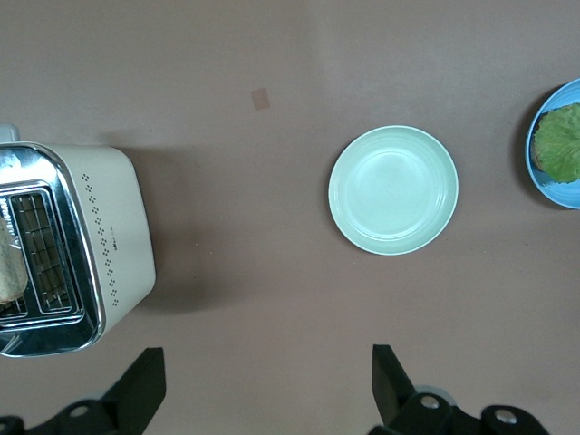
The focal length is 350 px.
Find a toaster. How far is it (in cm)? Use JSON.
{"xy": [113, 245], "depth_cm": 44.2}
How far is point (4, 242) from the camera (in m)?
0.387
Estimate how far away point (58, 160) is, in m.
0.378
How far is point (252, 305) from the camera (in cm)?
59.6
